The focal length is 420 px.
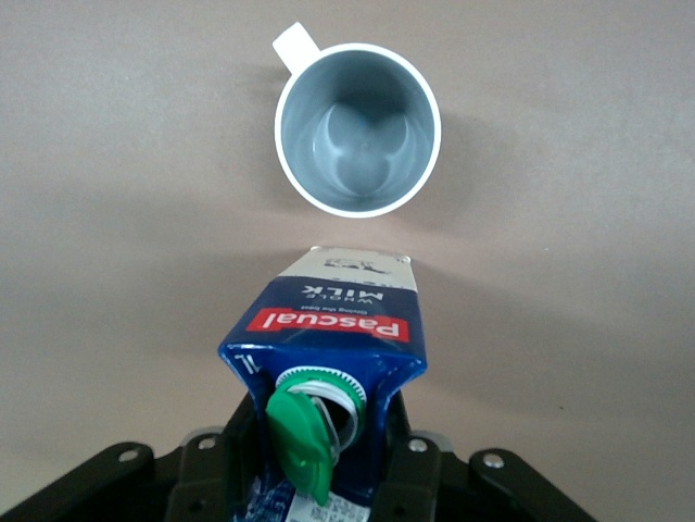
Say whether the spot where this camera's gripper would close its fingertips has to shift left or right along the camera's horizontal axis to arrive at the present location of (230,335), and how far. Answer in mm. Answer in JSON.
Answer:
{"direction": "left", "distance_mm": 26}

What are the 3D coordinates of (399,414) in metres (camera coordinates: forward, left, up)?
(0.137, -0.016, -0.049)

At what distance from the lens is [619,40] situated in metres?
0.27

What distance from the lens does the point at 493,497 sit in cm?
9.9

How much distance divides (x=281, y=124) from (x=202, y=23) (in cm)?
14.5

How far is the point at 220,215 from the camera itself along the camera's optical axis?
317 mm

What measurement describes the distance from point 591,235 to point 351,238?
0.17 m

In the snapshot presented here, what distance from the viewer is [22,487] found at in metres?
0.39

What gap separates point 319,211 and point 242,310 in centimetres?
10.0

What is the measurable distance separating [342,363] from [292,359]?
0.01 metres

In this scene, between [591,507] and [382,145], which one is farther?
[591,507]

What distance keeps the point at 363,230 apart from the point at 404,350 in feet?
0.64

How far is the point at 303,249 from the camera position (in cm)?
31.7

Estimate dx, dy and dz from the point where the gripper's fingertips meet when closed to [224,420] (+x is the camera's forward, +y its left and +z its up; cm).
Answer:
(18.9, 9.7, -6.8)

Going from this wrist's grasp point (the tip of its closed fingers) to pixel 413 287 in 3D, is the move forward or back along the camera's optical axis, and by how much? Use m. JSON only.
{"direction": "forward", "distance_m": 0.030}

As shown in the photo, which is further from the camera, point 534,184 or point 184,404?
point 184,404

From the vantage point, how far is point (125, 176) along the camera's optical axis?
0.32 m

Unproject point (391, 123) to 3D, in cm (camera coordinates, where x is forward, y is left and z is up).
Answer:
(29.1, -2.8, 9.8)

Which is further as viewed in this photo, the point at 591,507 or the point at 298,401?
the point at 591,507

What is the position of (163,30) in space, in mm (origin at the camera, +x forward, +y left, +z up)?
(293, 132, 165)

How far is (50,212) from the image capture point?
32.8cm

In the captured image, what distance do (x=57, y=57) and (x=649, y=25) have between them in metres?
0.41

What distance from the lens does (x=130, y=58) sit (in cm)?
29.9

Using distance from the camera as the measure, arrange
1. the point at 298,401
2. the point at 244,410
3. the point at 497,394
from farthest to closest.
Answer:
1. the point at 497,394
2. the point at 244,410
3. the point at 298,401

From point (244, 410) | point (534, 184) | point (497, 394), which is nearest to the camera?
point (244, 410)

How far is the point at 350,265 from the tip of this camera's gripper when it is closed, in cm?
8.7

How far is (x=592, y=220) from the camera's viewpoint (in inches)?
11.59
